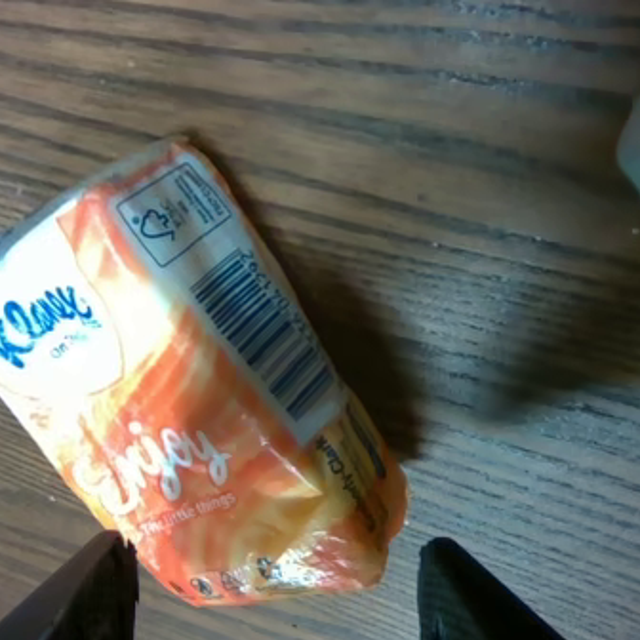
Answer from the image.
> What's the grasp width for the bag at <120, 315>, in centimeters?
Just about 7 centimeters.
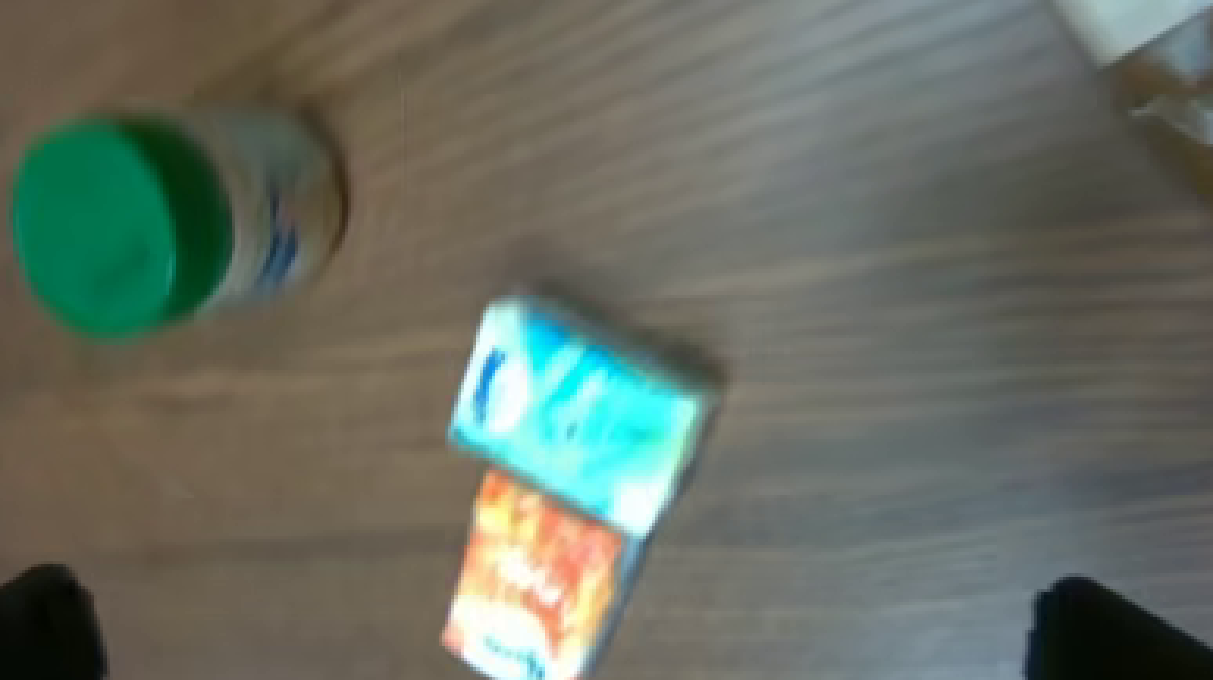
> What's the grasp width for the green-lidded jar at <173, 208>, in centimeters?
Just about 6 centimeters.
